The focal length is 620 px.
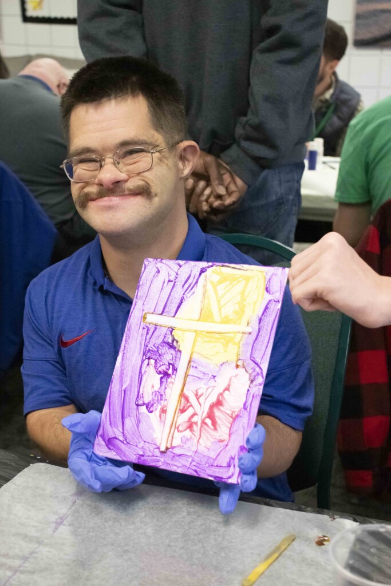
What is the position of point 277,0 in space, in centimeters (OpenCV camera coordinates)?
(20, -70, 148)

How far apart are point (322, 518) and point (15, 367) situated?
1.84 m

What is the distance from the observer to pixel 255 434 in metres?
0.79

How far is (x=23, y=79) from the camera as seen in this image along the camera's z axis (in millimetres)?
2631

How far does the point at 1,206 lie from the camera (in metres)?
1.93

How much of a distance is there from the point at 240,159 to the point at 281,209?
0.22m

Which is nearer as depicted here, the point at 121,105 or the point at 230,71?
the point at 121,105

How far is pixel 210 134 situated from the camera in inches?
64.1

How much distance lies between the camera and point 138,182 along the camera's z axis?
111 cm

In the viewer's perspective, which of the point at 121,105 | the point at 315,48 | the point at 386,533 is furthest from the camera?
the point at 315,48

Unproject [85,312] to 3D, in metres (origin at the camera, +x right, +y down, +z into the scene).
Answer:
(-0.21, 0.04, 1.16)

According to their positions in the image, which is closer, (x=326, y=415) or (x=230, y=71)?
(x=326, y=415)

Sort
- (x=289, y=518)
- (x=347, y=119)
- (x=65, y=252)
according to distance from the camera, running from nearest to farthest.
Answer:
(x=289, y=518), (x=65, y=252), (x=347, y=119)

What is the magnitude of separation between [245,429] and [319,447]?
429 millimetres

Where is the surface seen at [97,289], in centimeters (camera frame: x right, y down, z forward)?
(-19, -1, 117)

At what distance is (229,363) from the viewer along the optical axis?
845 millimetres

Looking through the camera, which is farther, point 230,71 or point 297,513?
point 230,71

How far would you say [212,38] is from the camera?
5.09 ft

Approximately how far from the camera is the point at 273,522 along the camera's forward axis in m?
0.81

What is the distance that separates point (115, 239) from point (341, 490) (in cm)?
144

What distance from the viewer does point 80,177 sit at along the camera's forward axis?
3.69ft

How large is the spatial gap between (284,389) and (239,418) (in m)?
0.27

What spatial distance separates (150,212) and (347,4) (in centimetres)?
444
